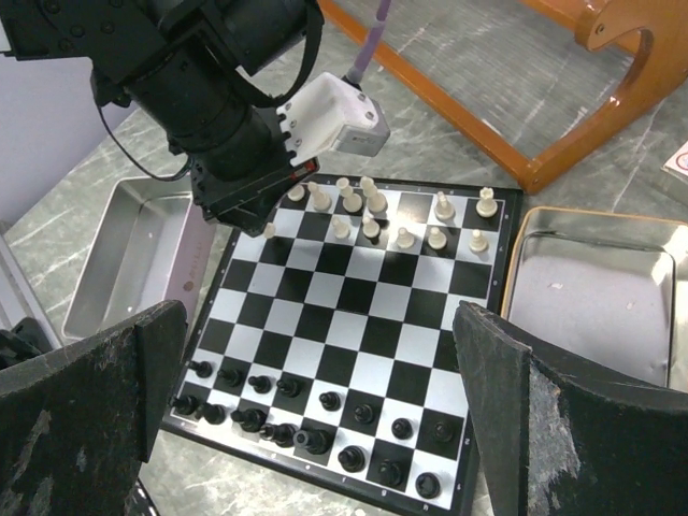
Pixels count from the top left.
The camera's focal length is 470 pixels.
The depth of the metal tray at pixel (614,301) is 36.9 centimetres.
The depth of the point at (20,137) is 60.1 centimetres.
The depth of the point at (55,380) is 8.2 centimetres.
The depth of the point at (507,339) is 10.4 centimetres.
